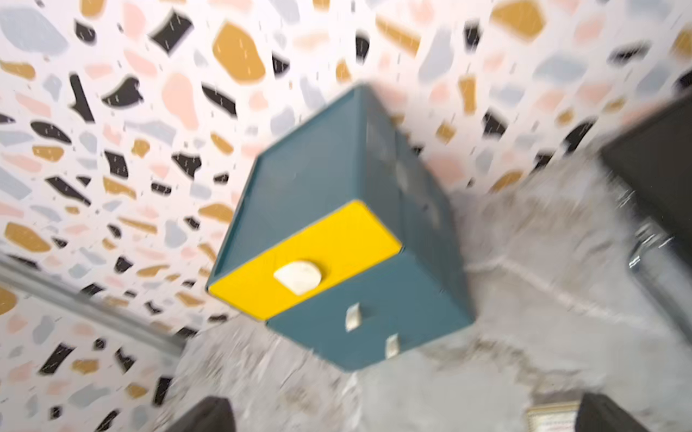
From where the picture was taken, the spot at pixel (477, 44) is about 39.3 cm away.
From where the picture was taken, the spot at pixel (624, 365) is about 28.4 cm away.
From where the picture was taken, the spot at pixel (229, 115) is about 49.8 cm away.
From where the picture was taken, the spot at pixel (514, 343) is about 36.2 cm away.
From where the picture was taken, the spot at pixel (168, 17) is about 42.4 cm away.
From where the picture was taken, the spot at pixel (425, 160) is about 50.8 cm away.
